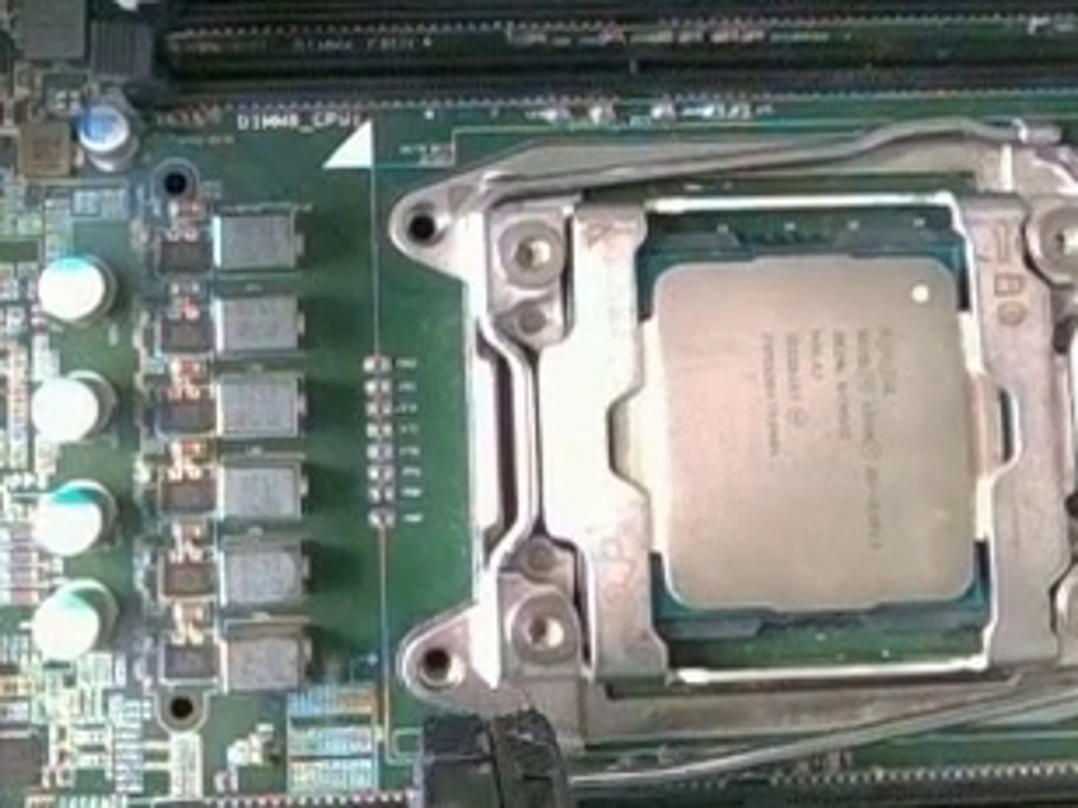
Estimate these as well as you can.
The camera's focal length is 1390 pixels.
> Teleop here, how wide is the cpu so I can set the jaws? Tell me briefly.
The width across the cpu works out to 0.044 meters.
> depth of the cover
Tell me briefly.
In this image, the depth of the cover is roughly 0.171 meters.
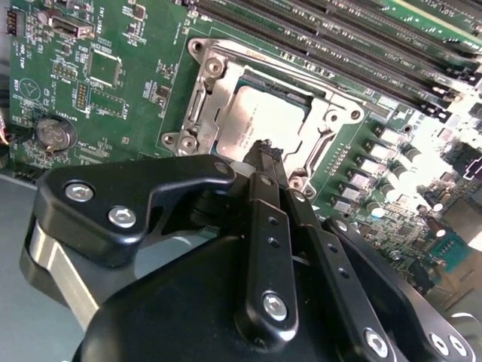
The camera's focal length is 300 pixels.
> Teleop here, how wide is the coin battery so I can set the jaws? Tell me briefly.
The width across the coin battery works out to 0.023 meters.
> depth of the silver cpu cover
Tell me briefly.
In this image, the depth of the silver cpu cover is roughly 0.169 meters.
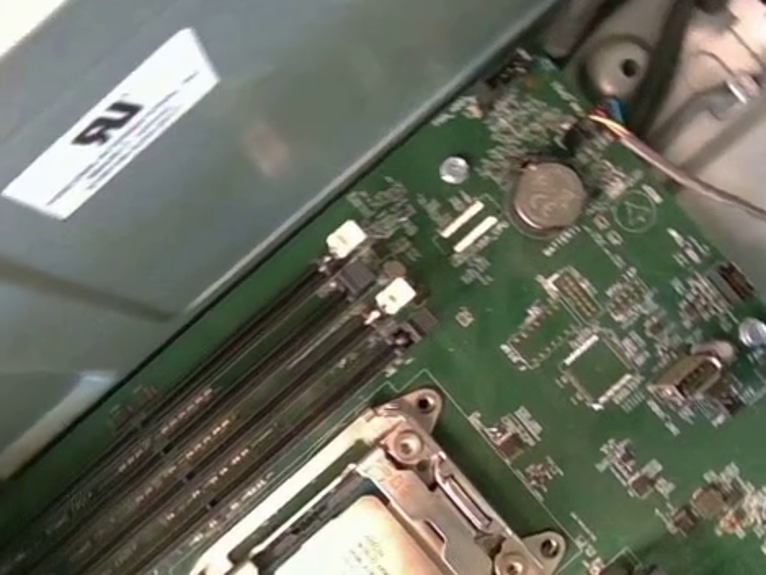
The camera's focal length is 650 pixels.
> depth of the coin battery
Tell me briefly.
In this image, the depth of the coin battery is roughly 0.185 meters.
